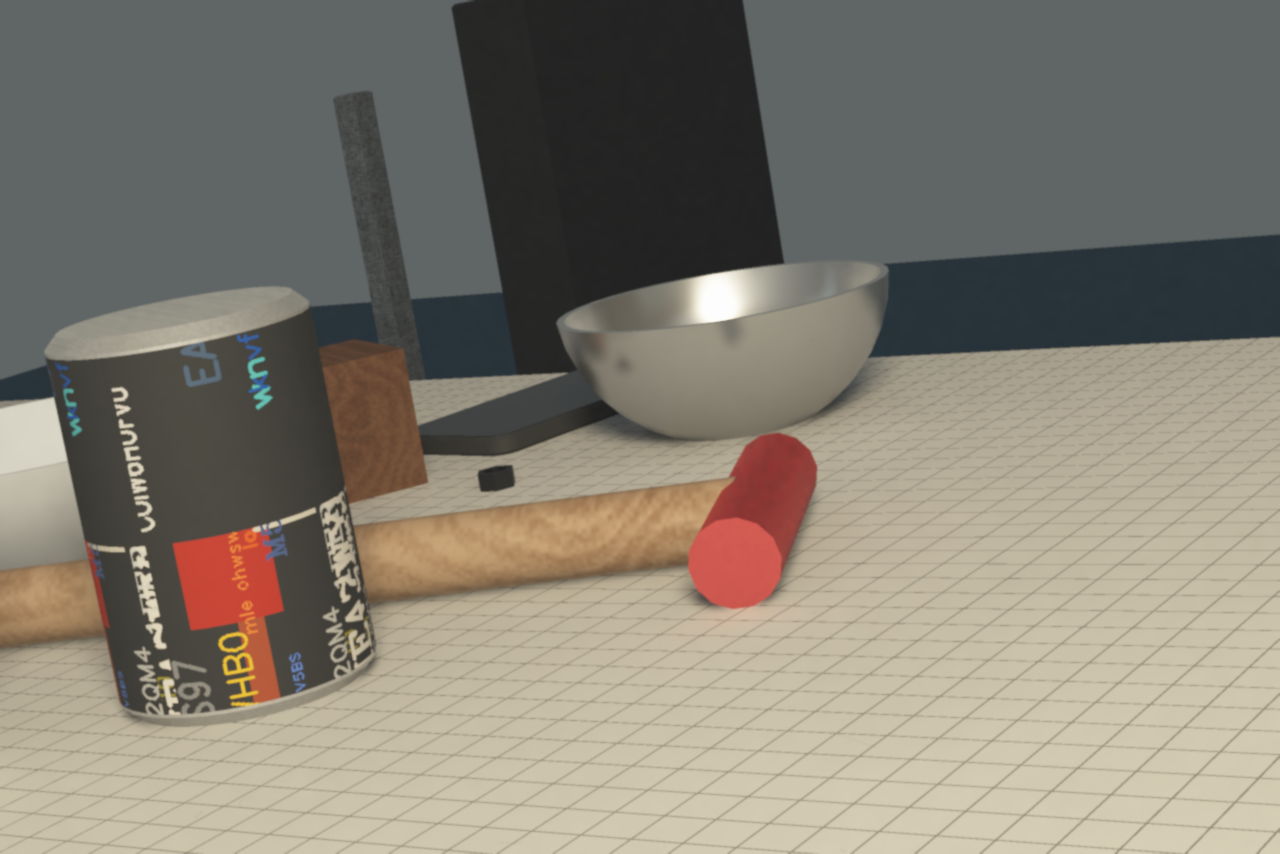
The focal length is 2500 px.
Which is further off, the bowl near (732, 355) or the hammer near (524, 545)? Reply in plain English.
From the camera's viewpoint, the farther of the bowl near (732, 355) and the hammer near (524, 545) is the bowl.
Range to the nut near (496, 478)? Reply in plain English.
Relative to the camera, the nut near (496, 478) sits at a depth of 92.4 cm.
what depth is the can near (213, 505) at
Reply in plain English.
In camera coordinates, the can near (213, 505) has a depth of 67.0 cm.
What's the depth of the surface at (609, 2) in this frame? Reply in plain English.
From the viewpoint of this photo, the surface at (609, 2) is 331.0 cm away.
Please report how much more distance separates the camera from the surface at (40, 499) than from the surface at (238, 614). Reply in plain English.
The distance from the camera to the surface at (40, 499) exceeds that to the surface at (238, 614) by 16.6 cm.
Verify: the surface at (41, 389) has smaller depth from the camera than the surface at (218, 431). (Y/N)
N
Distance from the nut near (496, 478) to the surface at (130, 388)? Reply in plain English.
Measured in 3D, the distance from the surface at (130, 388) to the nut near (496, 478) is 27.4 cm.
